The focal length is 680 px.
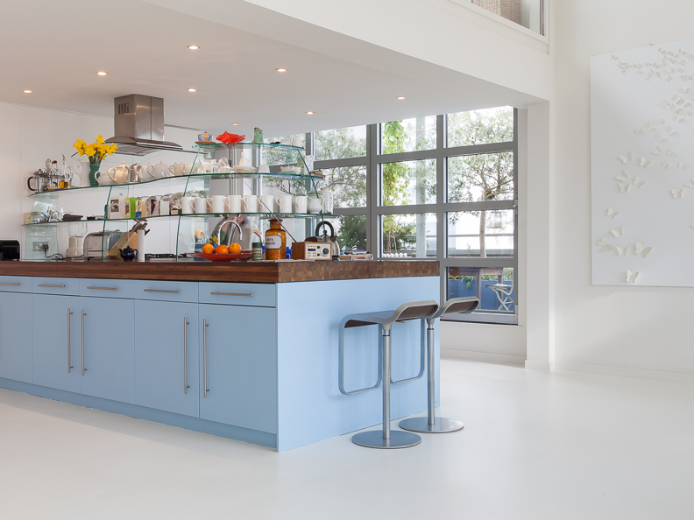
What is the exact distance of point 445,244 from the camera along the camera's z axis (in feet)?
24.3

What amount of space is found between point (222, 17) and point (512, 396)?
317cm

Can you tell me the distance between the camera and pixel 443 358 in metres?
6.69

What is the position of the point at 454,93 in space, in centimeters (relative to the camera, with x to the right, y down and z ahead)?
(98, -152, 618)

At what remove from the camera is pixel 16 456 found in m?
3.50

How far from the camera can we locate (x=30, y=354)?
4.99 metres

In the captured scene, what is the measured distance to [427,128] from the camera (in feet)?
24.9

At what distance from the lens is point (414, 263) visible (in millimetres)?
4374

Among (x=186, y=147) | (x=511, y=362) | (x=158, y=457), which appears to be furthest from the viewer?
(x=186, y=147)

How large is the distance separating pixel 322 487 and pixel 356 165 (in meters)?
5.65

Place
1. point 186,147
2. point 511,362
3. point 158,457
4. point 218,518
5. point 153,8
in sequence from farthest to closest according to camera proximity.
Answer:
point 186,147 → point 511,362 → point 153,8 → point 158,457 → point 218,518

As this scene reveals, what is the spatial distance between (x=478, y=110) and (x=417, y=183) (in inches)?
41.2

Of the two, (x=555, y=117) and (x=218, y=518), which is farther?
(x=555, y=117)

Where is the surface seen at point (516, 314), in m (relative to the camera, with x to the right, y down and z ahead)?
(1.70, 0.55, 6.82)

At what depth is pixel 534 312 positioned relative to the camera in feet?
20.0

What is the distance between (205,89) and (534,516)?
479 cm

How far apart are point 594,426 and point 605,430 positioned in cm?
9

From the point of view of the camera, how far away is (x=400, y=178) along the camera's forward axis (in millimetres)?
7839

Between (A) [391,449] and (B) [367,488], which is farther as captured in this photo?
(A) [391,449]

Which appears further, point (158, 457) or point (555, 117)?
point (555, 117)

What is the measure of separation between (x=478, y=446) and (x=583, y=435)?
2.20ft

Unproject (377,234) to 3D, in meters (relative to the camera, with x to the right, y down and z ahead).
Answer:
(0.36, -0.30, 8.02)

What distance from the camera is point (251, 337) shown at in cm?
355
